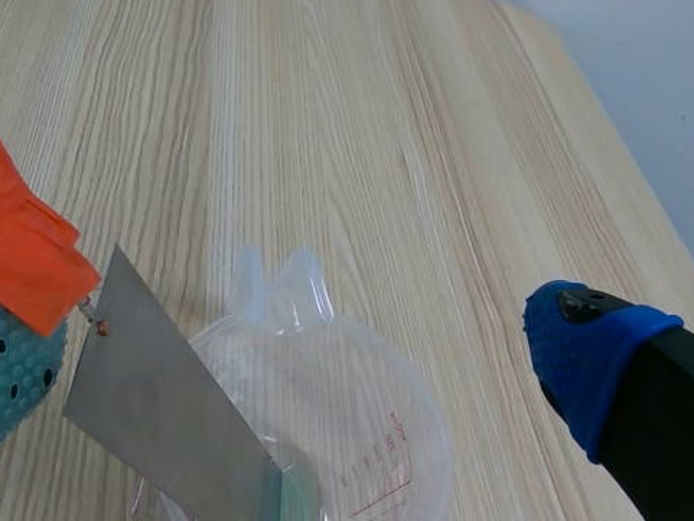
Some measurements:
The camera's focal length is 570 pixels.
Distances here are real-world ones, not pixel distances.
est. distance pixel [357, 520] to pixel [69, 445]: 124 mm
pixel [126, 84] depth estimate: 370 mm
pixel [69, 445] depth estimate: 224 mm
